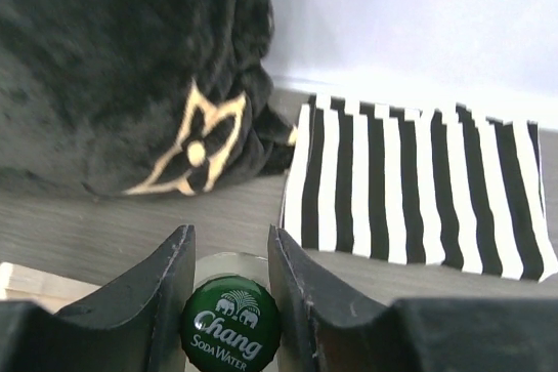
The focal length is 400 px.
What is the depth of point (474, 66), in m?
0.465
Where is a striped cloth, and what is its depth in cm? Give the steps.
Pixel: (393, 184)
Edges: (291, 166), (544, 200)
Size in the image = √((544 - 291)² + (200 - 166)²) = 255 px
Real size ≈ 27.9 cm
Depth = focal length × real size / size in the image = 400 × 27.9 / 255 = 43.8 cm
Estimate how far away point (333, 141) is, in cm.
49.0
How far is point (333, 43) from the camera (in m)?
0.491
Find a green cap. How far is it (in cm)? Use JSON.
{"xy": [229, 320], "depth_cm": 10.6}
